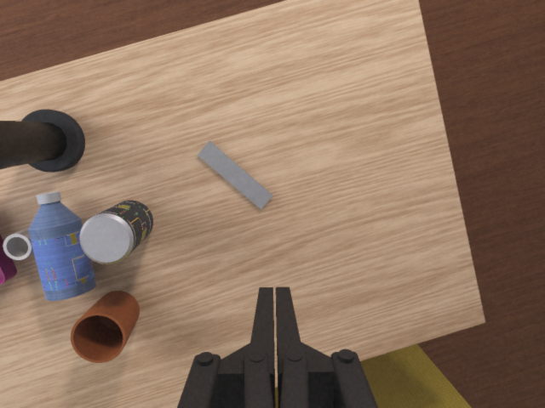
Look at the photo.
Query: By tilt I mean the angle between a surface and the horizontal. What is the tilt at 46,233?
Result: 3 deg
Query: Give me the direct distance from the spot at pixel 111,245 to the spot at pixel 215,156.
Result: 19.9 cm
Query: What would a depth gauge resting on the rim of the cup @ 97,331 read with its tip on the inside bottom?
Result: 8.4 cm
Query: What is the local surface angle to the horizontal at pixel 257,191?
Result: 0 deg
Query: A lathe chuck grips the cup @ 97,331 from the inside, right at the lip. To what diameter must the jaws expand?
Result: 6.6 cm
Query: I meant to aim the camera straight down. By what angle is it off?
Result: 10 deg
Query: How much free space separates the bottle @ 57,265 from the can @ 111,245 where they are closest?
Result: 3.0 cm
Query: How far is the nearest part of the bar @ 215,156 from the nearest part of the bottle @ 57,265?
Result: 19.3 cm
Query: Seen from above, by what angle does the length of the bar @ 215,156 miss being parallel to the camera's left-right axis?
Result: 41 deg
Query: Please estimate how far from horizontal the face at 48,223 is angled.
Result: 37 deg
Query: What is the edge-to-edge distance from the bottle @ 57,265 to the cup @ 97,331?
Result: 2.1 cm
